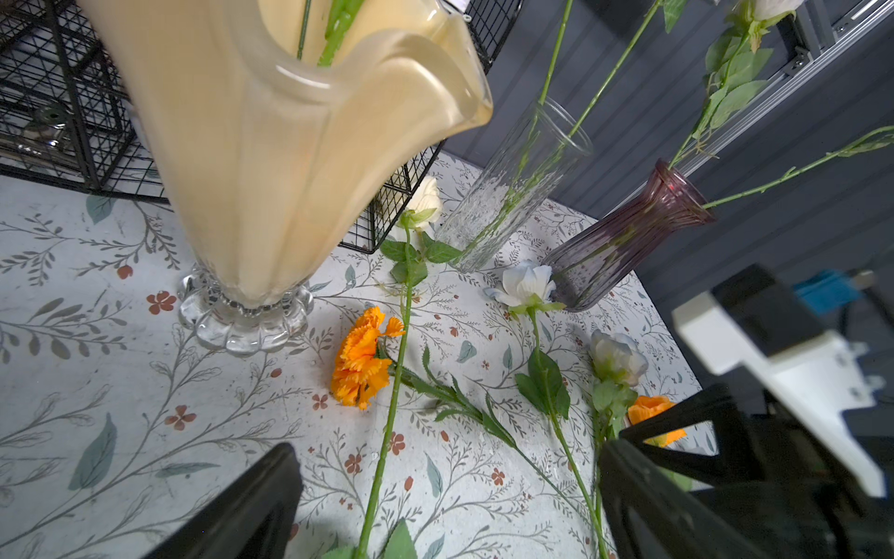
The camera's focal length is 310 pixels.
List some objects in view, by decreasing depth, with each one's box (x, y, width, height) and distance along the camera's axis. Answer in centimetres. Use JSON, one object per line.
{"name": "purple glass vase", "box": [543, 160, 173, 152], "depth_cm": 46.1}
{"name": "white rose", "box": [589, 330, 59, 57], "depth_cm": 41.2}
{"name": "white rose", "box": [484, 260, 80, 53], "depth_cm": 38.5}
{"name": "white rose", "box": [405, 176, 38, 53], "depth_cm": 36.9}
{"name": "green flower stem", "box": [462, 142, 104, 113], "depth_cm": 33.4}
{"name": "clear glass vase", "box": [436, 98, 156, 174], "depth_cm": 29.8}
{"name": "orange flower", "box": [331, 307, 75, 102], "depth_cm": 23.1}
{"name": "cream glass vase", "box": [79, 0, 414, 354], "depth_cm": 10.5}

